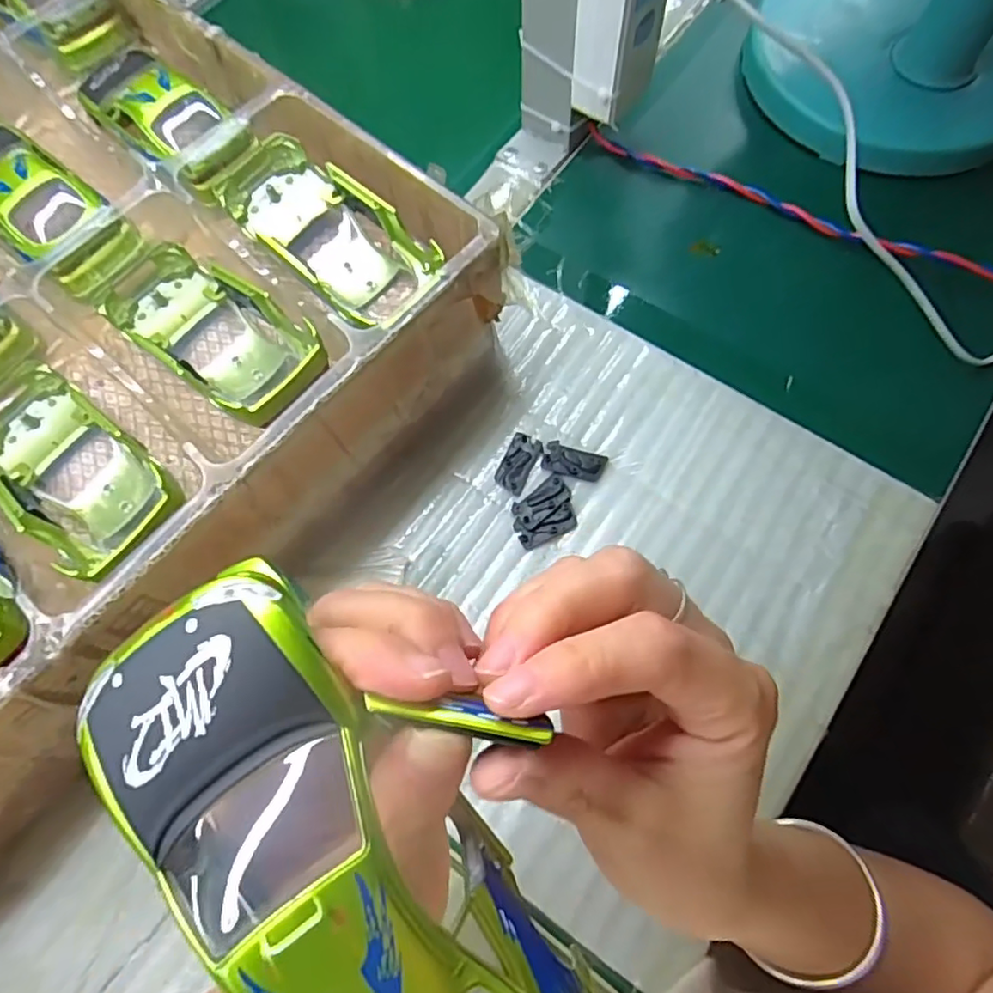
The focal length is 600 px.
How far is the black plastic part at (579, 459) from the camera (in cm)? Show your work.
Endpoints: (542, 453), (603, 472)
Physical size ≈ 3.5 cm
Apparent size = sqrt((603 - 542)^2 + (472 - 453)^2) = 64 px
Distance from the camera = focal length * physical size / apparent size = 600 * 3.5 / 64 = 32.8 cm
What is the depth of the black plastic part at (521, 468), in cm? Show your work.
Endpoints: (531, 437), (504, 489)
Physical size ≈ 3.3 cm
Apparent size = sqrt((531 - 504)^2 + (489 - 437)^2) = 59 px
Distance from the camera = focal length * physical size / apparent size = 600 * 3.3 / 59 = 33.6 cm
